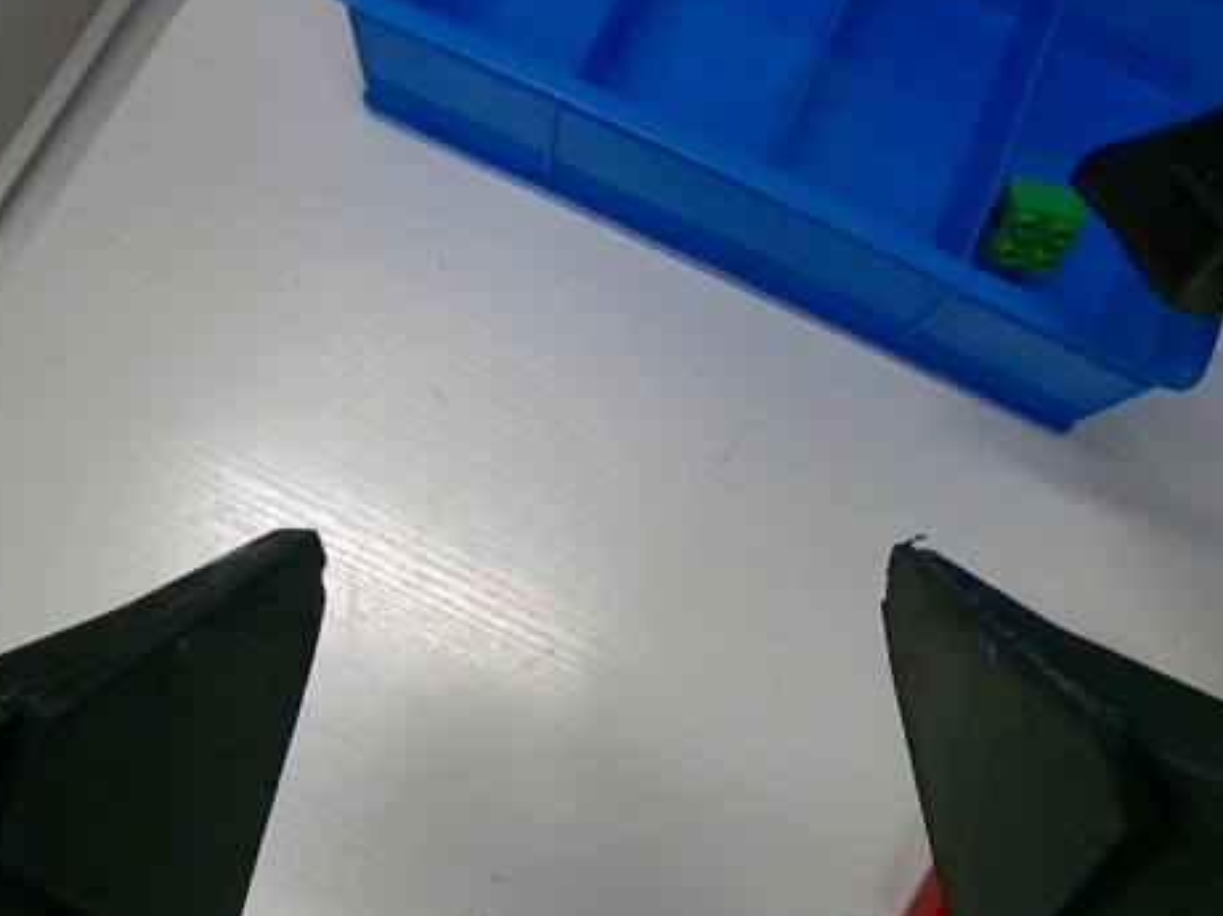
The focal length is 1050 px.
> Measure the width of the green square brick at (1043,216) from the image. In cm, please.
3.6 centimetres.
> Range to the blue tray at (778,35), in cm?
47.0 centimetres.
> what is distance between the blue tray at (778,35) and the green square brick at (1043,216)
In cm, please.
14.4 centimetres.
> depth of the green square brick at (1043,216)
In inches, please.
17.0 inches.
